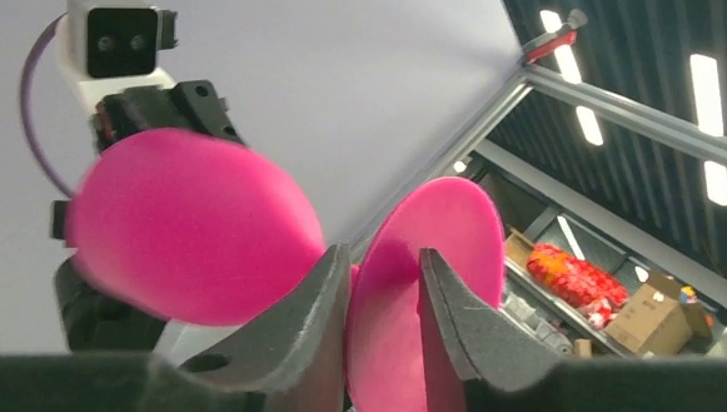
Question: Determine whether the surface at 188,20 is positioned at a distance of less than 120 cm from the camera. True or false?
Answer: true

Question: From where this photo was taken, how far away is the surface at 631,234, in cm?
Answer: 466.6 cm.

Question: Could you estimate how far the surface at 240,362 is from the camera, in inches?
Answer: Approximately 2.9 in.

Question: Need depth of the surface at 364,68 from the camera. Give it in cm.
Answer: Somewhere near 82.3 cm.

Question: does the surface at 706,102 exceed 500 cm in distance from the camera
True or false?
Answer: false

